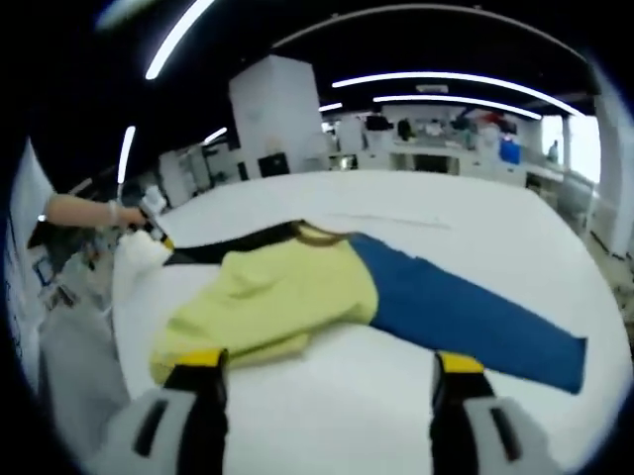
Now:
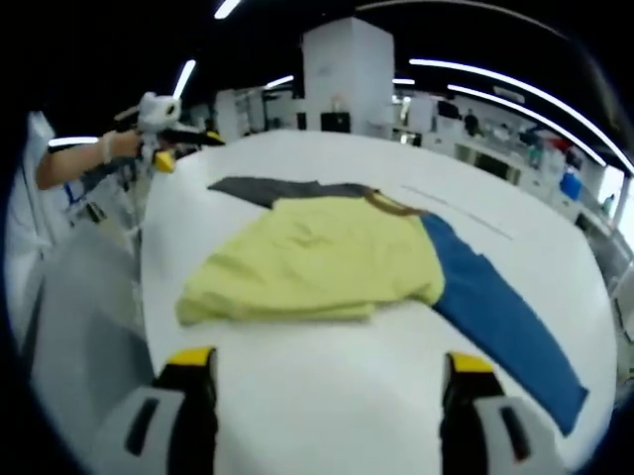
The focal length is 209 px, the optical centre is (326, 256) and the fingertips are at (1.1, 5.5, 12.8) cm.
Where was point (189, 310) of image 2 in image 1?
[161, 370]
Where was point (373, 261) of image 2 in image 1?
[305, 296]
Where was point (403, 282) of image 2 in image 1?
[331, 309]
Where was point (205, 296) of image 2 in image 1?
[169, 356]
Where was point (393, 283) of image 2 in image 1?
[325, 312]
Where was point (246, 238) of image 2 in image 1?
[197, 299]
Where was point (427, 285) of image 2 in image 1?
[357, 305]
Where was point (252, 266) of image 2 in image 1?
[202, 323]
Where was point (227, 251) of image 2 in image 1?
[181, 314]
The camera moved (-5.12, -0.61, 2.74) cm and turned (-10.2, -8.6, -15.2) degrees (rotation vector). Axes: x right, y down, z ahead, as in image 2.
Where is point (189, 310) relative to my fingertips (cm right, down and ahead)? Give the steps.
Match in image 1: (161, 370)
Lens distortion: too large to triangulate
Depth by eye: about 19.5 cm
Right of the camera: about -15.5 cm
Down from the camera: about 6.1 cm
Offset = (right, down, depth) - fingertips = (-15.5, 6.1, 19.5) - (1.1, 5.5, 12.8) = (-16.6, 0.6, 6.7) cm
Would the fingertips close on that exact spot? no
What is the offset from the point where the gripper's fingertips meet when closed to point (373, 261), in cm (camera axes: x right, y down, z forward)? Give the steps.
Match in image 1: (305, 296)
Lens distortion: small
Corrected for the turn = (305, 296) rotated by (10.2, 8.6, 15.2) degrees = (332, 256)
Disparity in x = 332 - 373 = -41 px
Pixels from centre = 332 - 326 = 6 px
Depth = (focal length * move right - pixels from centre * move ahead) / disparity = (209 * (-5.12) - 6 * 2.74) / (-41) = (-1070.08 - 16.44) / (-41) = -1086.52 / (-41) = 26.5 cm
Right of the camera: about 6.2 cm
Down from the camera: about 0.7 cm
Offset = (right, down, depth) - fingertips = (6.2, 0.7, 26.5) - (1.1, 5.5, 12.8) = (5.1, -4.8, 13.7) cm
Would the fingertips close on that exact spot? no
